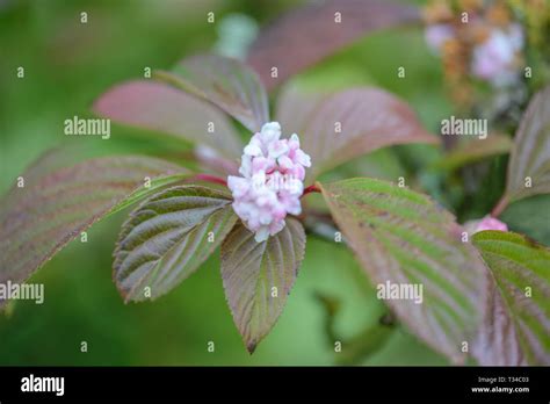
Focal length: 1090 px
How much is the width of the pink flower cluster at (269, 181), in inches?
1 inch
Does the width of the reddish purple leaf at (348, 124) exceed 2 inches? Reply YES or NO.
NO
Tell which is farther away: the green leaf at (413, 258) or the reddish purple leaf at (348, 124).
The reddish purple leaf
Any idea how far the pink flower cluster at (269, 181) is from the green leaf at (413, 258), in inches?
2 inches
